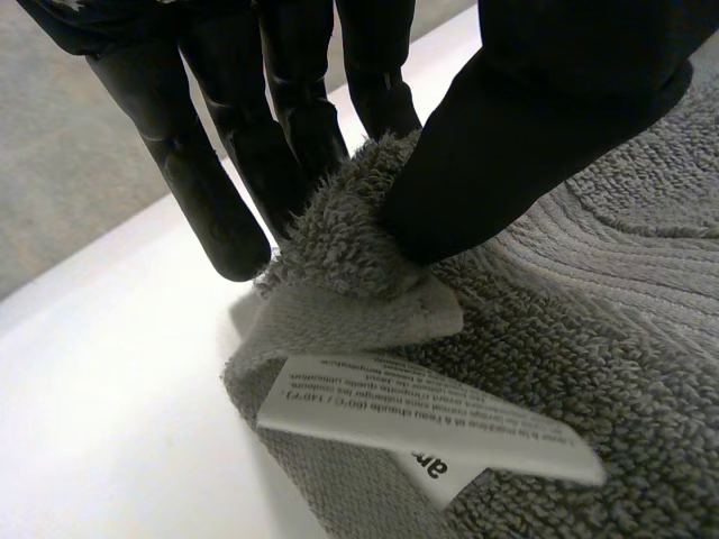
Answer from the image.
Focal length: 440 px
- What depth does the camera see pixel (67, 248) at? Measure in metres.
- 0.539 m
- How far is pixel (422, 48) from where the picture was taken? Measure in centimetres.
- 58.2 cm
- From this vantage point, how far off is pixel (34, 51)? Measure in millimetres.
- 464 mm
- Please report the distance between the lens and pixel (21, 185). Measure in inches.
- 19.6 in
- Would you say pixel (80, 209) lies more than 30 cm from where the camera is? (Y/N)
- Y
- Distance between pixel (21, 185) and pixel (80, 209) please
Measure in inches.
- 2.4 in
